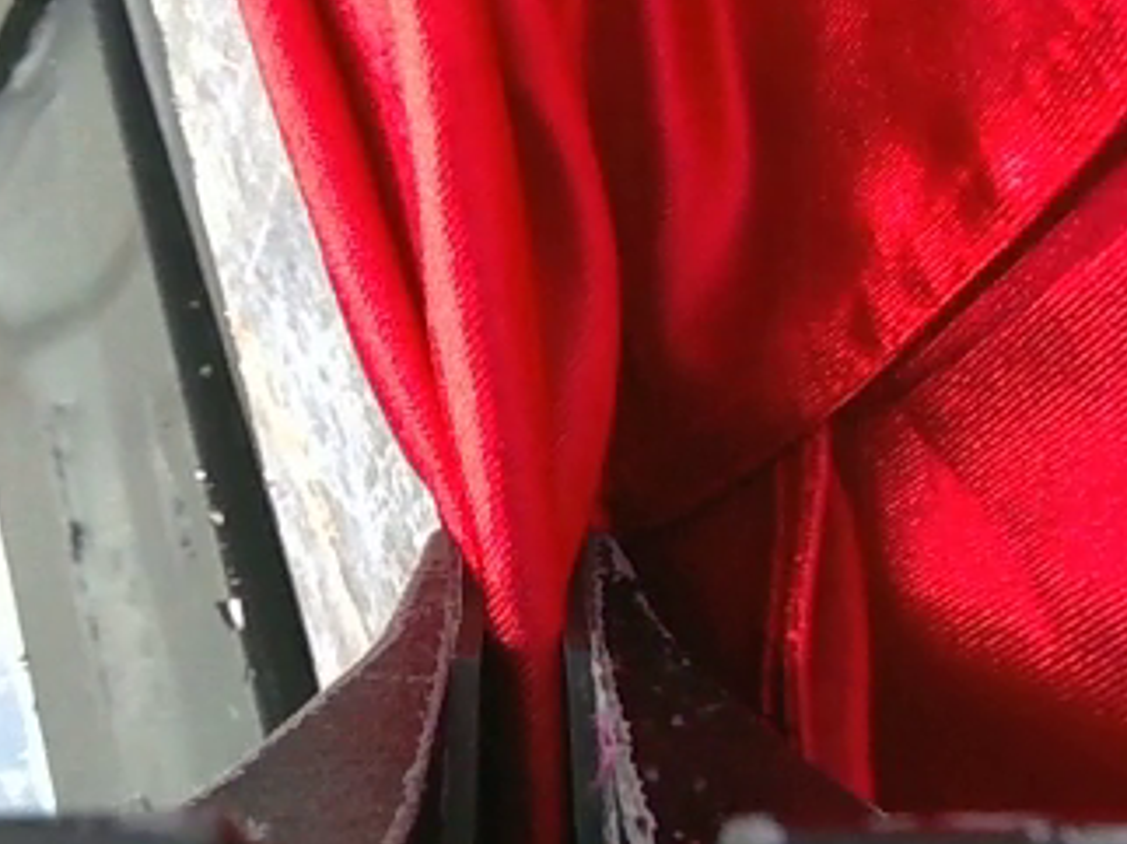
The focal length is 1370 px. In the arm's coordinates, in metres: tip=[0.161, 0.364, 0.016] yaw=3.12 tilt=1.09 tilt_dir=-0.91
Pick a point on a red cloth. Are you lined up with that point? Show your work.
Red cloth: at (967, 71)
Spot straight below the gripper: (574, 564)
Error right in the image ≈ 0.050 m
Error up in the image ≈ 0.049 m
Image right, in the arm's axes = (cos(yaw), sin(yaw)) = (cos(3.12), sin(3.12)) = (-1.000, 0.022)
Image up, in the arm's axes = (-sin(yaw), cos(yaw)) = (-0.022, -1.000)
Move = error right · image right + error up · image up = 0.050 · (-1.000, 0.022) + 0.049 · (-0.022, -1.000) = (-0.051, -0.048) m
Target = tip + move = (0.161, 0.364) + (-0.051, -0.048) = (0.110, 0.316) m
Length of the move = √((-0.051)² + (-0.048)²) = 0.070 m
Lined up (within 0.02 m)? 0.070 ≥ 0.02, so no
